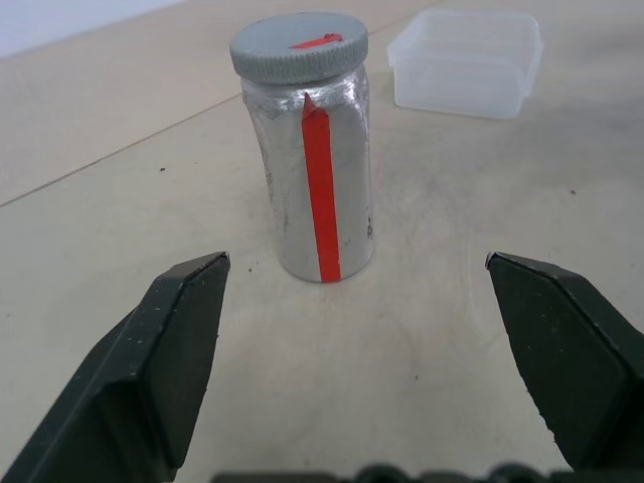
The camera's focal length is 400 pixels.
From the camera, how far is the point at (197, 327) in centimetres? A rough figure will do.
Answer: 8 centimetres
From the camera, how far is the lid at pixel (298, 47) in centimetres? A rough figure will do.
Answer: 13 centimetres
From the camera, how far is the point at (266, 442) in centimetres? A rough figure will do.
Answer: 14 centimetres
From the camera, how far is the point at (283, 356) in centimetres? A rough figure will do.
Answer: 16 centimetres
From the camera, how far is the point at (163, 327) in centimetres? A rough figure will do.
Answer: 7 centimetres
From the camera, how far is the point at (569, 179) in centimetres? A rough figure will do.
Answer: 23 centimetres
